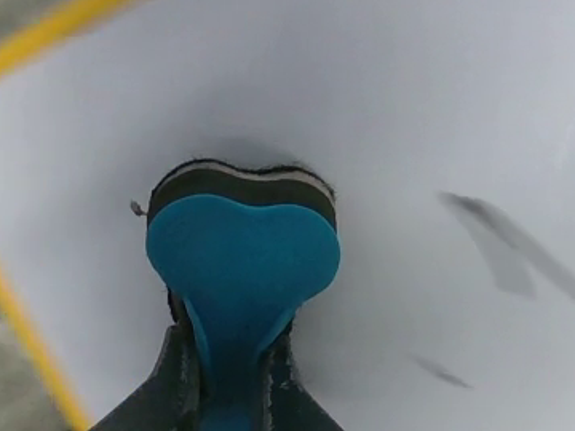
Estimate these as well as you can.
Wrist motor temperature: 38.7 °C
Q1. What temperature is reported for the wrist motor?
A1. 38.7 °C

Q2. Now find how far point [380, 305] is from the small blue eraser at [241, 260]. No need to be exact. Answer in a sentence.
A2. distance from the small blue eraser at [241, 260] to point [380, 305] is roughly 5 centimetres

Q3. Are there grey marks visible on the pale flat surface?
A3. Yes, there are.

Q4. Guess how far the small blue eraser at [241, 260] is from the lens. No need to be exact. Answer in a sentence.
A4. Seen from the camera, the small blue eraser at [241, 260] lies at a depth of 12 centimetres.

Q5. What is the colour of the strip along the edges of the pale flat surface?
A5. The strip along the edges is yellow.

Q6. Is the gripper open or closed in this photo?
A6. The gripper is closed around an object.

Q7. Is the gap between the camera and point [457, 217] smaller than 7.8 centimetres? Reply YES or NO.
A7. NO.

